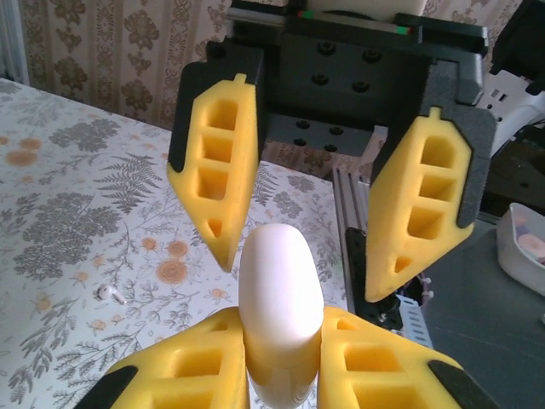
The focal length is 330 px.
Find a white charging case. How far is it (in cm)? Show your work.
Position in the image: (282, 289)
Edges: (240, 316), (323, 316)
Apparent size = 323 − 240 = 83 px
Actual size ≈ 1.9 cm
Depth = focal length × actual size ÷ apparent size = 330 × 1.9 ÷ 83 = 7.6 cm
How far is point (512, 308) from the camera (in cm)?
61.2
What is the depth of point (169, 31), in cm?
63.6
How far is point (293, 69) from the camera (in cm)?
13.0
